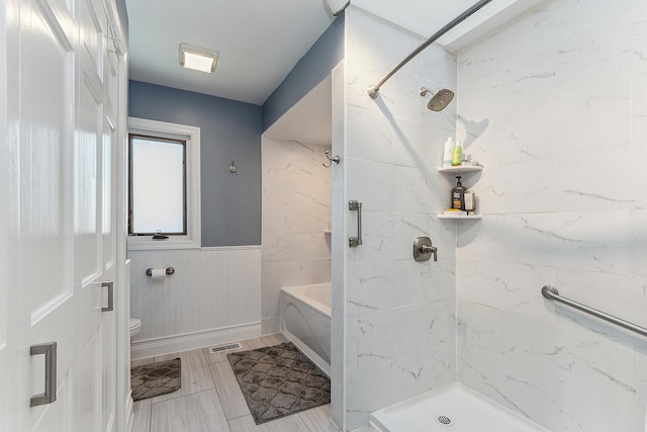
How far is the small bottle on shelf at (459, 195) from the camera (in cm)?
198.4
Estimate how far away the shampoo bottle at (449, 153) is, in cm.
198.3
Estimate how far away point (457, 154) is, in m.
1.938
